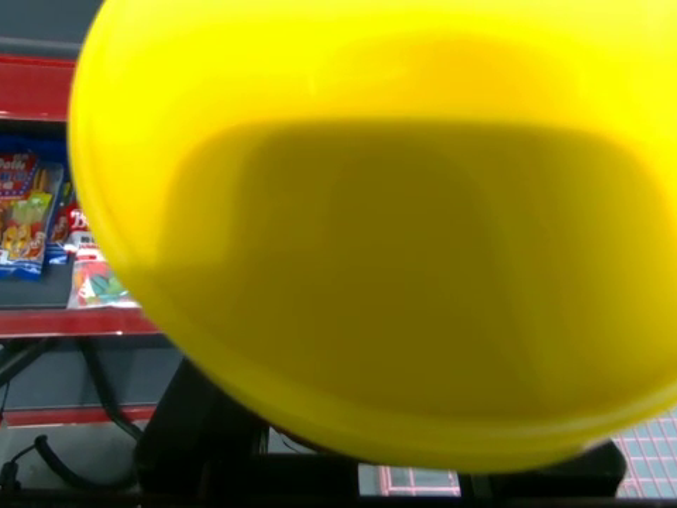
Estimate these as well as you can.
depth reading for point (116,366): 94.3 centimeters
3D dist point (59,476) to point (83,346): 25.2 centimeters
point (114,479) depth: 89.7 centimeters
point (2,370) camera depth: 86.6 centimeters
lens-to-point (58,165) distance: 67.3 centimeters
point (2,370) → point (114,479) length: 31.2 centimeters
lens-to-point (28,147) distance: 67.2 centimeters
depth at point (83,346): 94.6 centimeters
